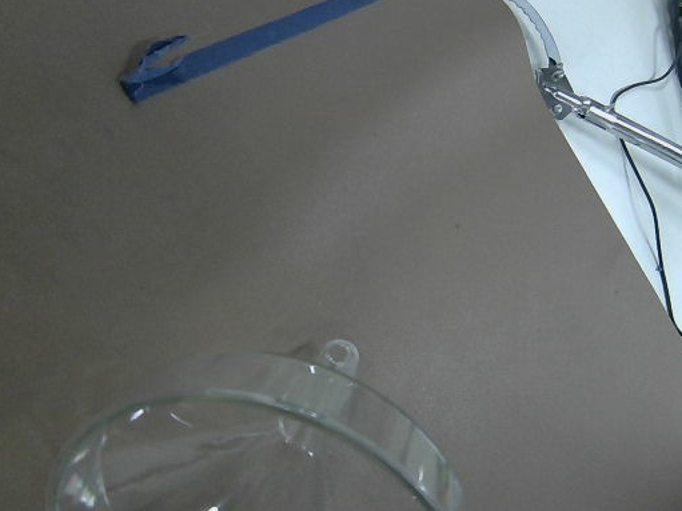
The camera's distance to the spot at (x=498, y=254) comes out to 13 inches.
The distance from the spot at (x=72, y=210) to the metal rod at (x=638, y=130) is 20 inches.
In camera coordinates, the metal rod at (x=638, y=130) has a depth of 22 inches.
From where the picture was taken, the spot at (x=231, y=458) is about 9 inches away.
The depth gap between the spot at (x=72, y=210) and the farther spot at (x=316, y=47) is 3 inches.
